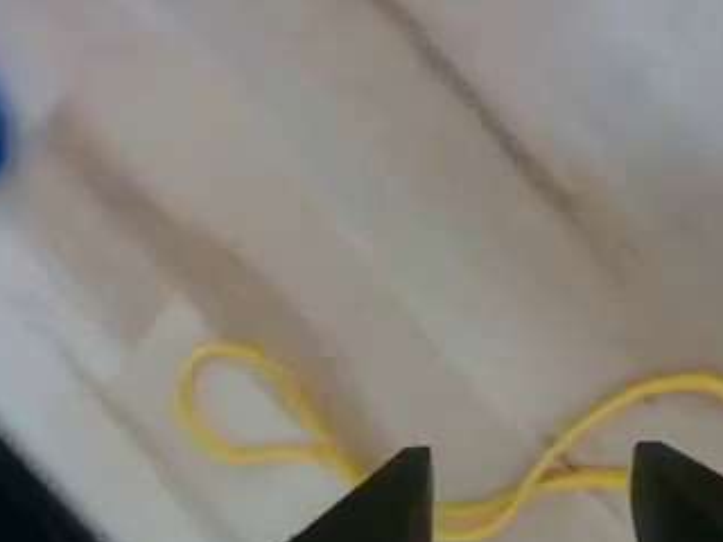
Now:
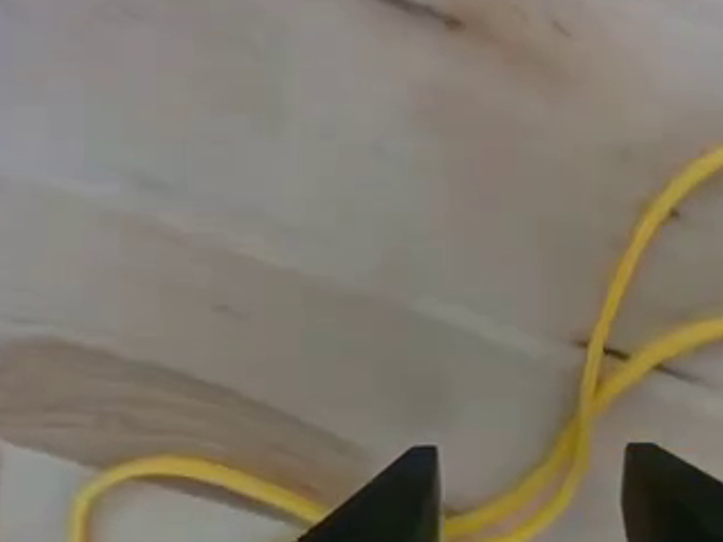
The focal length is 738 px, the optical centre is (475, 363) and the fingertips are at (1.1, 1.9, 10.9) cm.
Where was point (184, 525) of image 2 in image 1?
[247, 399]
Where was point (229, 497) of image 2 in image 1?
[276, 399]
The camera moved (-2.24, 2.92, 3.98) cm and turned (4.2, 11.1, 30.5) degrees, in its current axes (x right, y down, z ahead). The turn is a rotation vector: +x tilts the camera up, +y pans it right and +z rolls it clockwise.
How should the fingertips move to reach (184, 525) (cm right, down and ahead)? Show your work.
In image 1: (247, 399)
Lens distortion: small
Without the rotation = (247, 399) rotated by (-4.2, -11.1, -30.5) degrees = (152, 617)
Shift in y = 617 - 525 = 92 px
Pixels from centre = 617 - 363 = 254 px
Depth = (focal length × move down - pixels from centre × move ahead) / shift = (738 × 2.92 - 254 × 3.98) / 92 = (2154.96 - 1010.92) / 92 = 1144.04 / 92 = 12.4 cm
Right of the camera = (x - centre x) × depth / focal length = (184 - 475) × 12.4 / 738 = -4.9 cm
Down from the camera = (y - centre y) × depth / focal length = (525 - 363) × 12.4 / 738 = 2.7 cm
Offset = (right, down, depth) - fingertips = (-4.9, 2.7, 12.4) - (1.1, 1.9, 10.9) = (-6.0, 0.8, 1.5) cm
Would closing now pinch that exact spot? no
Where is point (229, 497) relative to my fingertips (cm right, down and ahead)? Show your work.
In image 1: (276, 399)
Lens distortion: small
Without the rotation = (276, 399) rotated by (-4.2, -11.1, -30.5) degrees = (182, 599)
Shift in y = 599 - 497 = 102 px
Pixels from centre = 599 - 363 = 236 px
Depth = (focal length × move down - pixels from centre × move ahead) / shift = (738 × 2.92 - 236 × 3.98) / 102 = (2154.96 - 939.28) / 102 = 1215.68 / 102 = 11.9 cm
Right of the camera = (x - centre x) × depth / focal length = (229 - 475) × 11.9 / 738 = -4.0 cm
Down from the camera = (y - centre y) × depth / focal length = (497 - 363) × 11.9 / 738 = 2.2 cm
Offset = (right, down, depth) - fingertips = (-4.0, 2.2, 11.9) - (1.1, 1.9, 10.9) = (-5.1, 0.3, 1.0) cm
Would closing now pinch that exact spot? no
